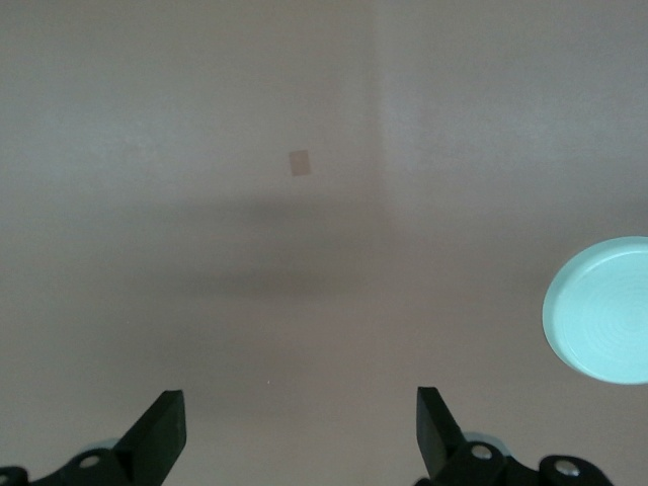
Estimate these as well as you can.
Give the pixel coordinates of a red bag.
Not in this picture
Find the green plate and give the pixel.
(604,310)
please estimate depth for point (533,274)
470 millimeters
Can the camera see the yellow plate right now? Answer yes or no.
No
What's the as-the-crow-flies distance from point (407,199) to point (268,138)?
184 millimeters
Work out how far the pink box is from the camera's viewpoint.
Not in this picture
